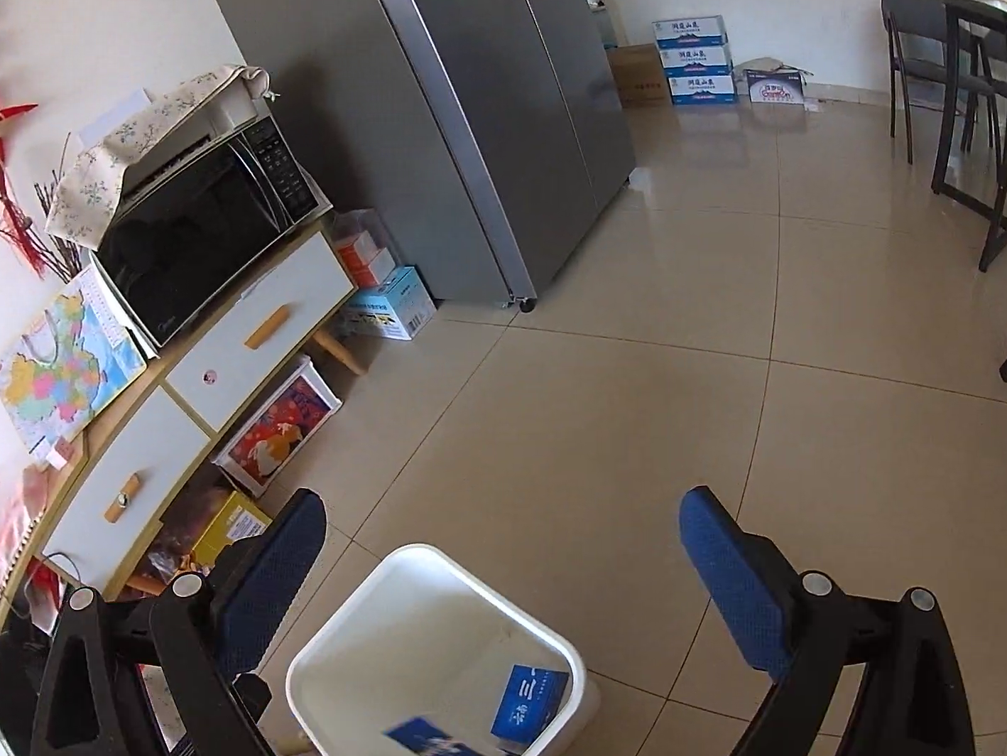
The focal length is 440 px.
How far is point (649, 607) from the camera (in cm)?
49.1
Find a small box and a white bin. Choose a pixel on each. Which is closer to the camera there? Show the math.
Small box: at (392, 310), depth: about 109.1 cm
White bin: at (424, 641), depth: about 41.3 cm
Depths: 41.3 < 109.1
Closer: white bin
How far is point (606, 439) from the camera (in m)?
0.71
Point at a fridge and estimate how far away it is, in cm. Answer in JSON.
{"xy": [432, 54], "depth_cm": 63.6}
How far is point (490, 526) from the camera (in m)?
0.67
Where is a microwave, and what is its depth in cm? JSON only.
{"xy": [207, 208], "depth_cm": 64.3}
